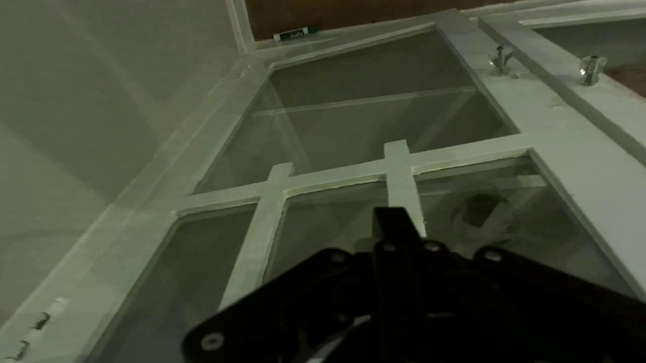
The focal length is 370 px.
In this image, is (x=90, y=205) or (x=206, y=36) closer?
(x=90, y=205)

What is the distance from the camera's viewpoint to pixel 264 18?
3.174 feet

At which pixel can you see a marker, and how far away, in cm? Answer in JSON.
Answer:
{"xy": [292, 34], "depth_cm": 98.3}

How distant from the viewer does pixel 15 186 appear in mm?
280

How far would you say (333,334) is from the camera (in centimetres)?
11.8

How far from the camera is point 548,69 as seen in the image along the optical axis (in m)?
0.517

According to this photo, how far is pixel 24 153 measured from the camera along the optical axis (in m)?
0.287

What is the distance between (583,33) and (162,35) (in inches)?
32.38

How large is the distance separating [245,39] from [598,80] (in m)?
0.775

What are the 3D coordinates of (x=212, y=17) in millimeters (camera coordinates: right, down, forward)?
(-237, -348, 779)

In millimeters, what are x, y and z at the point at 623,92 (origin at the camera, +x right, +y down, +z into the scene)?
(348, -106, 434)

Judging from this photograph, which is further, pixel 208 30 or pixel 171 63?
pixel 208 30

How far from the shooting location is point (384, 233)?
14.1 cm

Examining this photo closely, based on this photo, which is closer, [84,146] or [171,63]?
[84,146]

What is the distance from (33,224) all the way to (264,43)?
0.816 m

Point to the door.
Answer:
[571,151]

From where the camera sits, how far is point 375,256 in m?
0.123

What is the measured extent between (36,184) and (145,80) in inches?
9.23

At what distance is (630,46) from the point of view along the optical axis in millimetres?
788
